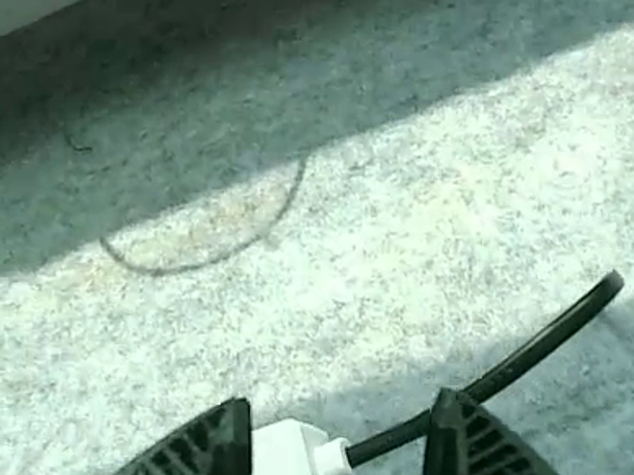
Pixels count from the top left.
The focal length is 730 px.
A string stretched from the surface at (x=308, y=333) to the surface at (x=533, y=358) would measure 7.4 cm.
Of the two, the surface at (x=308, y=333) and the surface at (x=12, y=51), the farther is the surface at (x=12, y=51).
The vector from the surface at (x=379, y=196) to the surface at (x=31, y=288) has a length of 14.1 cm.
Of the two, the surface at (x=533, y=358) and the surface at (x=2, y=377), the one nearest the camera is the surface at (x=533, y=358).
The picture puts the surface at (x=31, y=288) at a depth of 28.9 cm.
